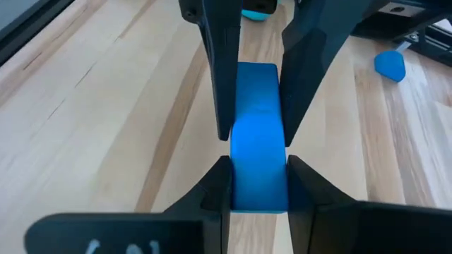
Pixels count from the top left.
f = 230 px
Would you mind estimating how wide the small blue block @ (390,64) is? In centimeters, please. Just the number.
3.5
